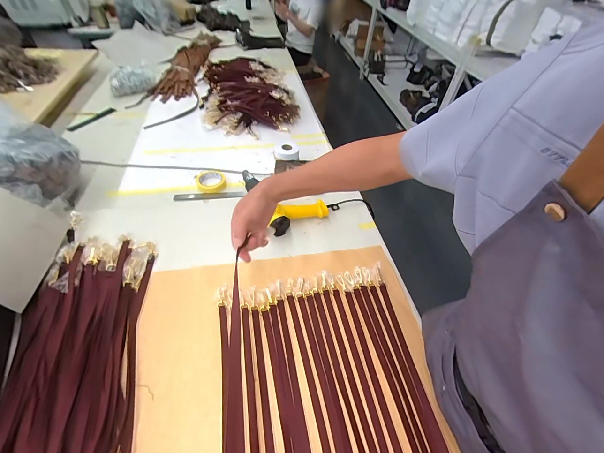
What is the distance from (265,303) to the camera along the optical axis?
66.1 centimetres

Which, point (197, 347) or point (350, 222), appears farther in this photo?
point (350, 222)

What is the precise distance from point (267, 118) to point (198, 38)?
1.312 m

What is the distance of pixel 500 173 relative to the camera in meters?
0.237

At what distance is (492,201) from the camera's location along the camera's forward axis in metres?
0.252

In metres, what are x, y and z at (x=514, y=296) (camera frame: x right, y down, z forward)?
(0.187, 0.062, 0.241)

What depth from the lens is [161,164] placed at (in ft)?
3.431

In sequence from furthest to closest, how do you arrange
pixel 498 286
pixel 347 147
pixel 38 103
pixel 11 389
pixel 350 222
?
pixel 38 103
pixel 350 222
pixel 11 389
pixel 347 147
pixel 498 286

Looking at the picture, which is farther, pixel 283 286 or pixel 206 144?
pixel 206 144

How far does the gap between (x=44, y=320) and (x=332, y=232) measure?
723 mm

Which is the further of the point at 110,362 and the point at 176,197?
the point at 176,197

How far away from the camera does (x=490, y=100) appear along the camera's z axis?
0.805 feet

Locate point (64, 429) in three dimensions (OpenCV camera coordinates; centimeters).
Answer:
(-40.4, 34.6, 46.8)

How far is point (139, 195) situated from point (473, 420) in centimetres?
100.3

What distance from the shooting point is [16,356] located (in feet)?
1.815

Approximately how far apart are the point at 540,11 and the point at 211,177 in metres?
2.131

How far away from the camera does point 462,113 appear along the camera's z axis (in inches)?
10.99

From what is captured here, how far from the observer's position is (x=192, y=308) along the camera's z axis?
25.09 inches

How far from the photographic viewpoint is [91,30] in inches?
78.76

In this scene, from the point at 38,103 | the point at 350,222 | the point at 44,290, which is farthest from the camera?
the point at 38,103

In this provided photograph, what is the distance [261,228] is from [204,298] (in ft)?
0.900

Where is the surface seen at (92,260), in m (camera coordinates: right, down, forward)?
(-0.511, 0.082, 0.672)

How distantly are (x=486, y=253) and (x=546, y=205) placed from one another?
87 mm
